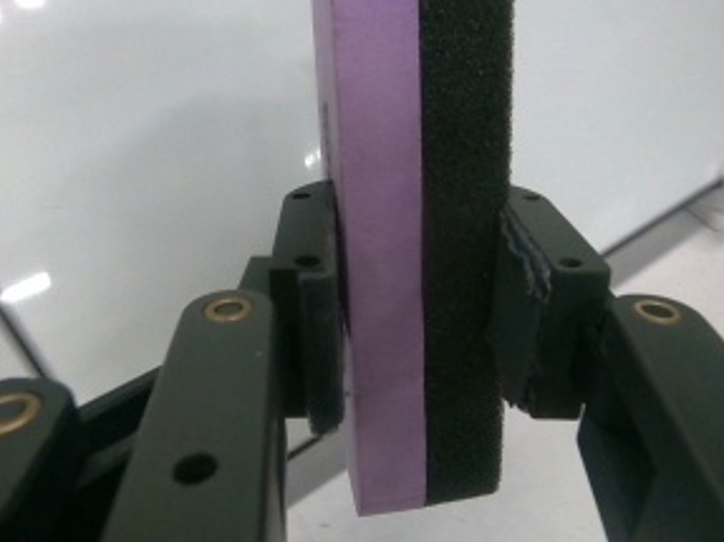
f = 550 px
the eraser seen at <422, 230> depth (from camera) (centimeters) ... 9.7
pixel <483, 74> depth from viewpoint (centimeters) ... 9.0
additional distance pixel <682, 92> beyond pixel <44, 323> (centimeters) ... 8.7
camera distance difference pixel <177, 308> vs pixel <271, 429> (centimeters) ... 10.2
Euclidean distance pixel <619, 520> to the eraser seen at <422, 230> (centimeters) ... 5.3
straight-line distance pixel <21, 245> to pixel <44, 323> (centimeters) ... 2.1
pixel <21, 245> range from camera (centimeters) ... 14.2
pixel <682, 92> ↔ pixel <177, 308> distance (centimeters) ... 22.4
